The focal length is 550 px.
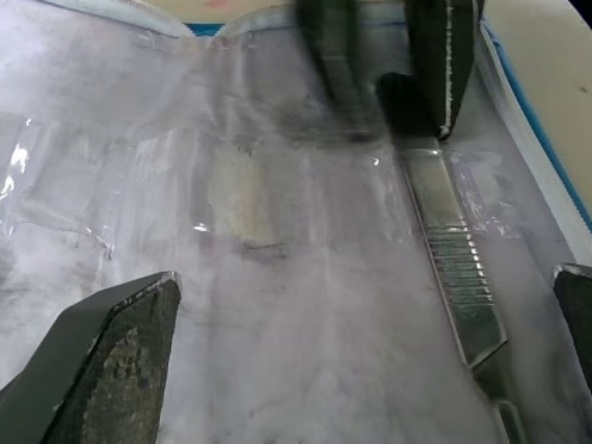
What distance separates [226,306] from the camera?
0.345 feet

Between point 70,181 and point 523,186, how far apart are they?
10.4cm

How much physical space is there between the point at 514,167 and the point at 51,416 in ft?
0.371

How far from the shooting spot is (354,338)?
10.1 cm

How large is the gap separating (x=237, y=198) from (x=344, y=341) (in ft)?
0.136

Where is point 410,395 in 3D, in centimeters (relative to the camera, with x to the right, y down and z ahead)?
(2.0, 3.0, 9.3)

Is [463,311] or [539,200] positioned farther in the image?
[539,200]

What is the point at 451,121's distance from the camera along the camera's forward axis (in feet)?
0.450

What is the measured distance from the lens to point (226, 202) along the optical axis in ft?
0.402

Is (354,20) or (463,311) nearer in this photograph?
(463,311)

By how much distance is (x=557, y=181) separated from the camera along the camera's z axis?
12.8cm

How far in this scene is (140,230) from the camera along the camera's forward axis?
11.7cm

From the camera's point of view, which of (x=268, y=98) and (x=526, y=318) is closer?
(x=526, y=318)

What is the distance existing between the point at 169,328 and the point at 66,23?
4.60 inches

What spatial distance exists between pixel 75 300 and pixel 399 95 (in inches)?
3.77

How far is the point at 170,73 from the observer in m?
0.159

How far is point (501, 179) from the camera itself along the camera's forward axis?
0.129 m

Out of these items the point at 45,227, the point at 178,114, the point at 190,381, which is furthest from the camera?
the point at 178,114

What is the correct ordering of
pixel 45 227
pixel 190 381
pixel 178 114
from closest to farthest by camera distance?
pixel 190 381 < pixel 45 227 < pixel 178 114

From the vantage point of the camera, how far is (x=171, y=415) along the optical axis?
0.299 ft

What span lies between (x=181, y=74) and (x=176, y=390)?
0.315 ft

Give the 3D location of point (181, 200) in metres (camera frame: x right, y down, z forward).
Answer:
(-0.025, -0.005, 0.123)

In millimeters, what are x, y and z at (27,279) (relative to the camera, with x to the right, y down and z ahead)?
(-52, 11, 108)
